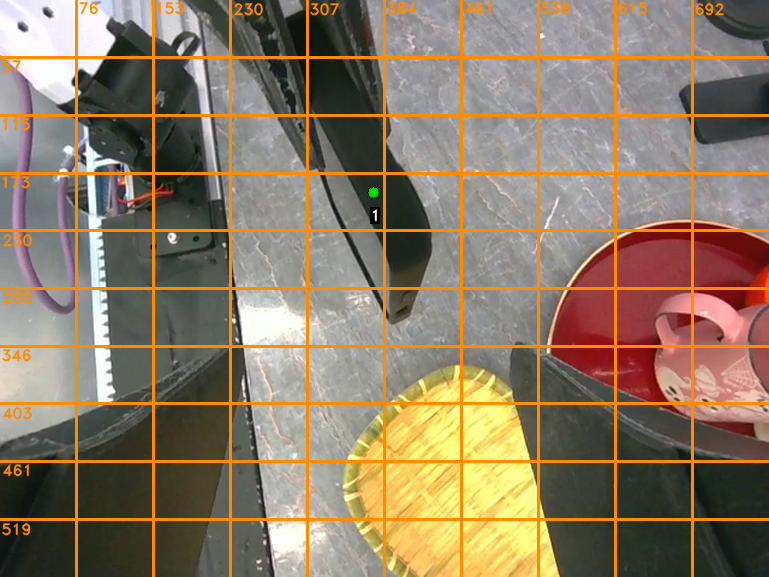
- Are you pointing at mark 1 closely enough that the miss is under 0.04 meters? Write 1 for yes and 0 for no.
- 0
